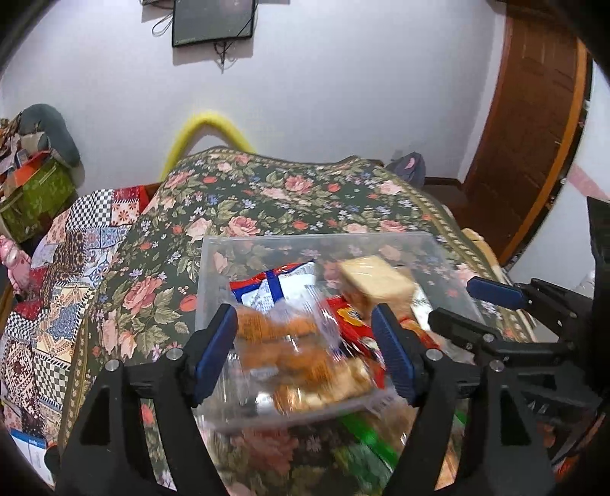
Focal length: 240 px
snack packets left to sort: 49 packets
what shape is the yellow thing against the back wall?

a curved arch

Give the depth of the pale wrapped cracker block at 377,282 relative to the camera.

21.2 cm

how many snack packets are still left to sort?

There are 49 packets left to sort.

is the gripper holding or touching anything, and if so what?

looks like the clear plastic box

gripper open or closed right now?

open

